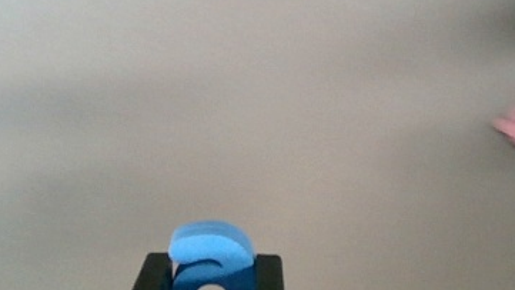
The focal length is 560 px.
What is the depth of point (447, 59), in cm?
32.3
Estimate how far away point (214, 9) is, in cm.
33.5
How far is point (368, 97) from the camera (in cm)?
33.4
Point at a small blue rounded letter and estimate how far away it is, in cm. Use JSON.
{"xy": [210, 277], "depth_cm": 14.8}
